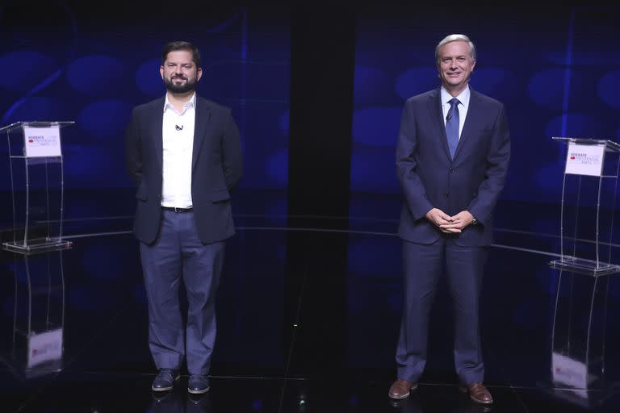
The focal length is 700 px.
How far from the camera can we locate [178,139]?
3.03 m

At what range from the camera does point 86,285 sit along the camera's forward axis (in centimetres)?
494

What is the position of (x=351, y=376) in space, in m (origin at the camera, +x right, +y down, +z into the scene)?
(0.21, 0.84, 3.44)

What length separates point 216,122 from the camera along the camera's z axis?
120 inches

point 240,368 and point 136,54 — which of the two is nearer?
point 240,368

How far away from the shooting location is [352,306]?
4625 millimetres

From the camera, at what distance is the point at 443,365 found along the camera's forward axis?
11.7 ft

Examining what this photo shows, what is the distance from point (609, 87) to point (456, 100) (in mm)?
7110

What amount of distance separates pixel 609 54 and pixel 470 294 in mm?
7335

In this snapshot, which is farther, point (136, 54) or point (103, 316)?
point (136, 54)

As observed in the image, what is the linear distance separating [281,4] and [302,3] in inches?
16.7

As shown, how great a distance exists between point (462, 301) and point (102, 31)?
8.05 metres

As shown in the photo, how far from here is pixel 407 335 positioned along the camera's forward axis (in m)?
3.15

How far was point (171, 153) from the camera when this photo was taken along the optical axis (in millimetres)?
3035

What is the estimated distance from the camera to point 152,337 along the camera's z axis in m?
3.19

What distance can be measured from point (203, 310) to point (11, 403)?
0.90 m

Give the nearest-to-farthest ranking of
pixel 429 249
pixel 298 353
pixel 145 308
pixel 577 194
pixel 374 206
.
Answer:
pixel 429 249, pixel 298 353, pixel 145 308, pixel 577 194, pixel 374 206

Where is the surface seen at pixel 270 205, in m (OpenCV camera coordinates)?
(-0.50, -0.02, 8.91)

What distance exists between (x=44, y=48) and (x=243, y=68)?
8.89 feet

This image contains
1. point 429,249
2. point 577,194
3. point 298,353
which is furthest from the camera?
point 577,194

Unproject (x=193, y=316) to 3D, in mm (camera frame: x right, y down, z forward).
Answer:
(-529, 500, 3158)

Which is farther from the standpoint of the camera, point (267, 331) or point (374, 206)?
point (374, 206)

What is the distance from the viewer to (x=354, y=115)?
405 inches
